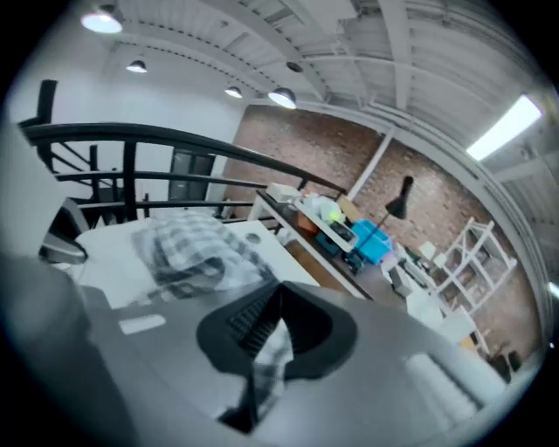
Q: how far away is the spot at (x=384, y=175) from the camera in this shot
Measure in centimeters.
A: It's about 204.0 centimeters away.
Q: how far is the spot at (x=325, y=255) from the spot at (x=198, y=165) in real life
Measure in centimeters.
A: I'd say 680.8 centimeters.
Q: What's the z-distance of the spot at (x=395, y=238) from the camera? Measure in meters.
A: Somewhere near 1.968 meters.
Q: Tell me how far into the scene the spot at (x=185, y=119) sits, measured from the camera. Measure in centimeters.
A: Close to 357.4 centimeters.
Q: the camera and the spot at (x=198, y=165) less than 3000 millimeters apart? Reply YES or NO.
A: NO
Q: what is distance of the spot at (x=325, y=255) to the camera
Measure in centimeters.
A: The camera is 60.5 centimeters from the spot at (x=325, y=255).
